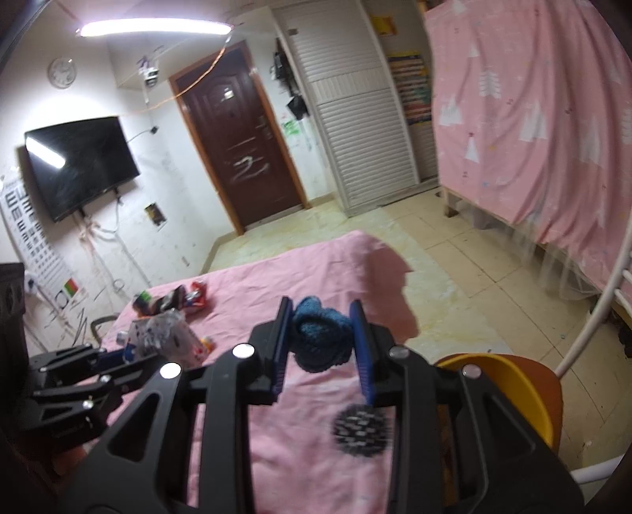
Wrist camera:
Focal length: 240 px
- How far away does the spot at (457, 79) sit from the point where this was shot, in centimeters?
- About 99.4 centimeters.
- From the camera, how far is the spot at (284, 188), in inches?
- 102.9 inches from the camera.
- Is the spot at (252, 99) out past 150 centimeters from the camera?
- Yes.
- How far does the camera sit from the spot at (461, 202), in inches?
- It's about 60.3 inches away.
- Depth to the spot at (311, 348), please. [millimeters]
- It's 105 millimeters away.
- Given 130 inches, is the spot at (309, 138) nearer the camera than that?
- Yes.
